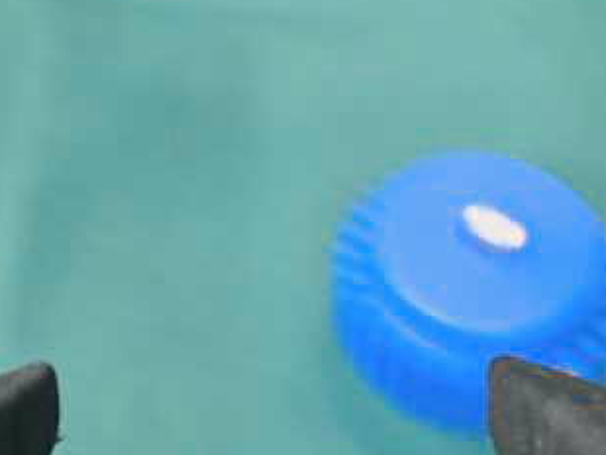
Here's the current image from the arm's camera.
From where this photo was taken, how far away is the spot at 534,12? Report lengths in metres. 0.516 m or so.
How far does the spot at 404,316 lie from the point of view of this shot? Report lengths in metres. Maybe 0.373 m.
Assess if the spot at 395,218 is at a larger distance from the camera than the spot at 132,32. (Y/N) N
